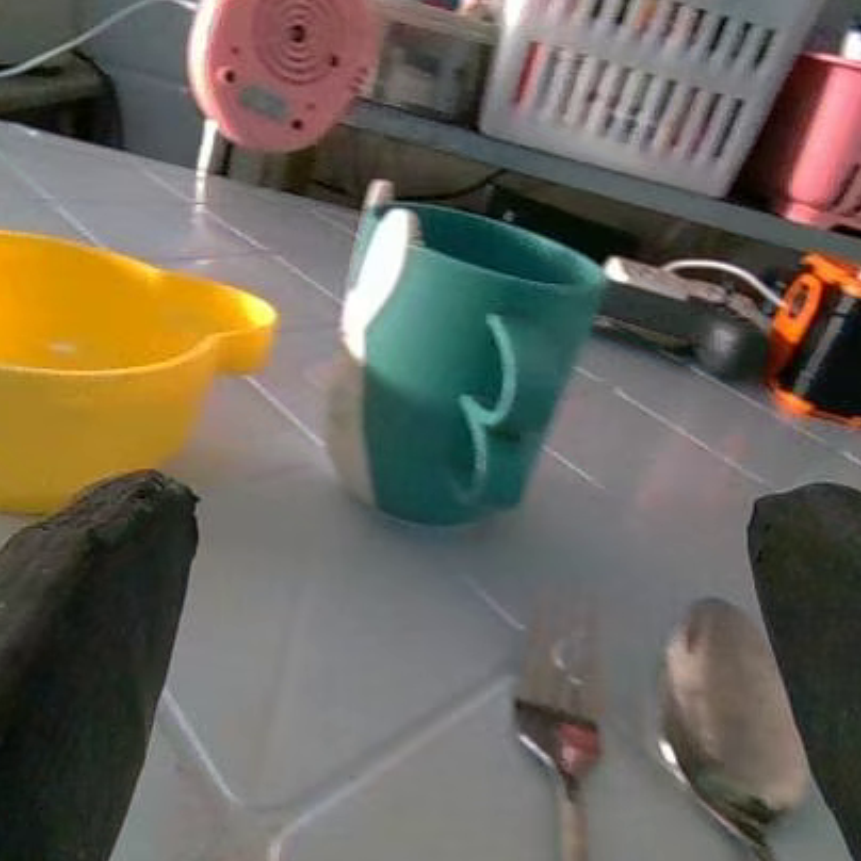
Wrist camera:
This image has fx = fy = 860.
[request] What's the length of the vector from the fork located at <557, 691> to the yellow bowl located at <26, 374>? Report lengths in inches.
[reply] It comes to 6.3 in.
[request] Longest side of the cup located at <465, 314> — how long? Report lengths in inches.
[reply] About 4.5 in.
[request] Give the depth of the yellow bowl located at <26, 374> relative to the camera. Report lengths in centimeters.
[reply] It's 20.4 cm away.
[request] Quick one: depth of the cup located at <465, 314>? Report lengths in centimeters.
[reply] 24.7 cm or so.
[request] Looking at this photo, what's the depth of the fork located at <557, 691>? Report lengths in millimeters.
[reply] 234 mm, roughly.
